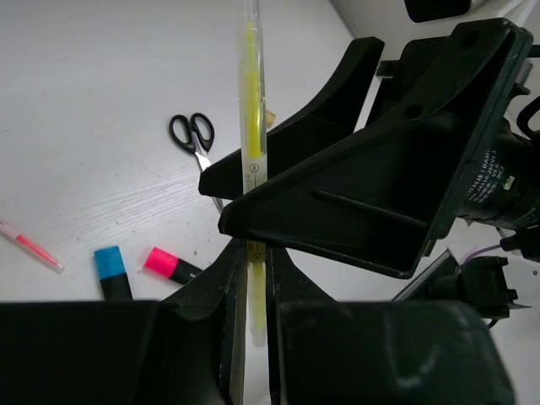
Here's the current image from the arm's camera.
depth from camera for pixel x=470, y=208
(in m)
The camera is separated from pixel x=470, y=208 by 0.173 m.
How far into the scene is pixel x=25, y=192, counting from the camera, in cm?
The depth of pixel x=25, y=192 is 35.3 cm.
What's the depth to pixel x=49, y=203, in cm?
Pixel x=49, y=203 lies at roughly 36.0 cm from the camera.
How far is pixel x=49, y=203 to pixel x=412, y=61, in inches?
distance from pixel x=49, y=203 to pixel x=412, y=61 is roughly 14.9 in
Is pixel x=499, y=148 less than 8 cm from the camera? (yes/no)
No
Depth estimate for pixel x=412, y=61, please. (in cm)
Relative to the camera, pixel x=412, y=61 sits at a depth of 16.2 cm.
